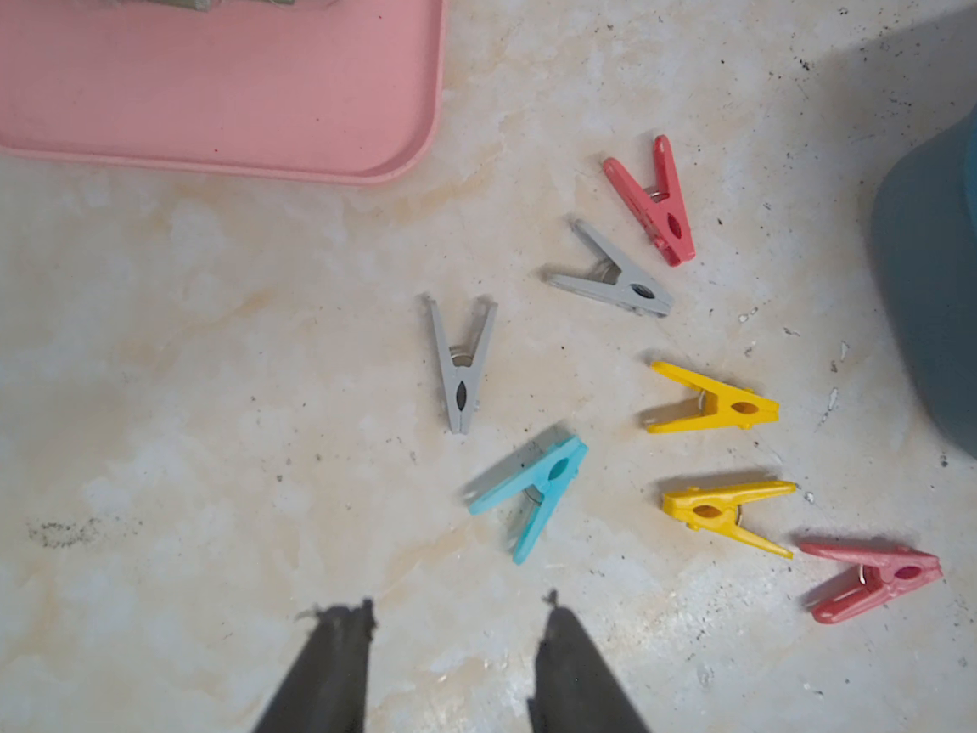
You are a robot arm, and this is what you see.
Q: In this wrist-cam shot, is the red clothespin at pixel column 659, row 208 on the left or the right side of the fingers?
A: Should be right.
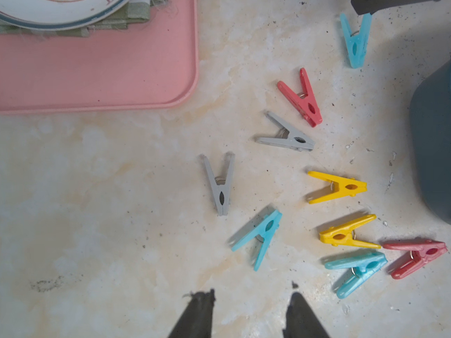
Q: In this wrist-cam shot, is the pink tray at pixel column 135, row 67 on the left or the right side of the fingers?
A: Should be left.
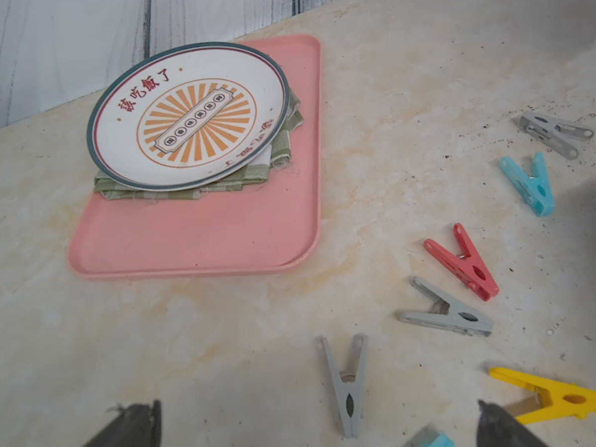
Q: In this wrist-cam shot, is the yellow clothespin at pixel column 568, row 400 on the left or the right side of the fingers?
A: Should be right.
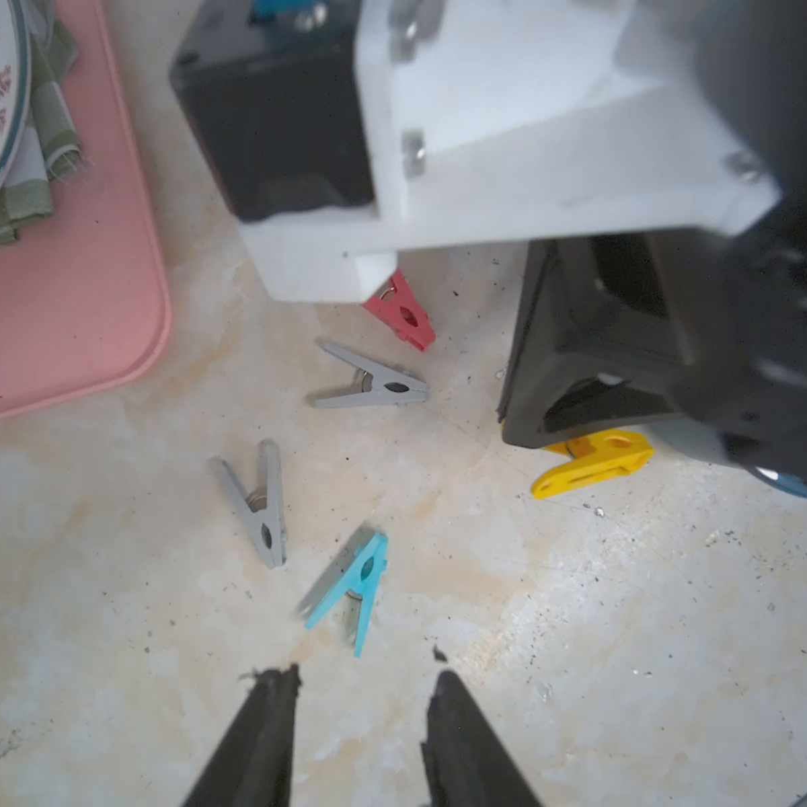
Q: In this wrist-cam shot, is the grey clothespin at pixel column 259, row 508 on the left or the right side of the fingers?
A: Should be left.
